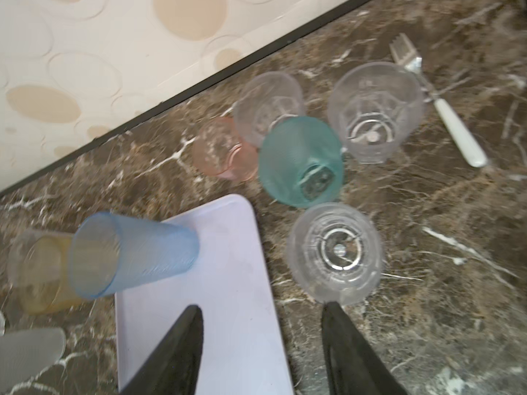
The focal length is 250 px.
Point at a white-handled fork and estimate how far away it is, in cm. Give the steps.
Position in the image: (405, 53)
Edge pixels: (395, 39), (478, 167)
Span in pixels = √((478 − 395)² + (167 − 39)²) = 153 px
Real span ≈ 17.9 cm
Depth = focal length × real span ÷ span in pixels = 250 × 17.9 ÷ 153 = 29.2 cm
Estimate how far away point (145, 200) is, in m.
0.441
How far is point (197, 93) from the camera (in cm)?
44.7
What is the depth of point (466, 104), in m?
0.283
